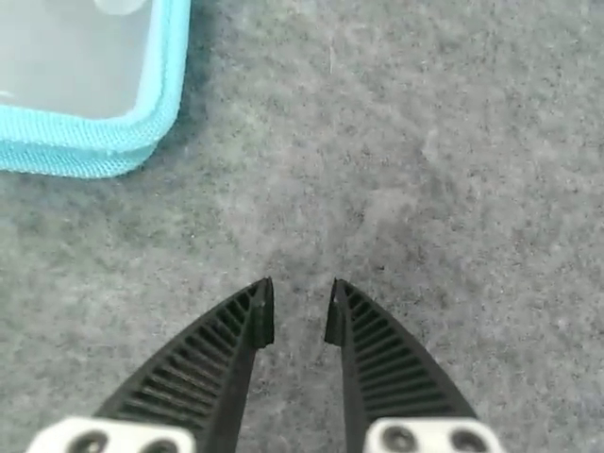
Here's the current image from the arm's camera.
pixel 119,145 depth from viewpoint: 13.6 cm
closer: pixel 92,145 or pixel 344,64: pixel 92,145
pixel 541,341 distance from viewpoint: 18.0 cm
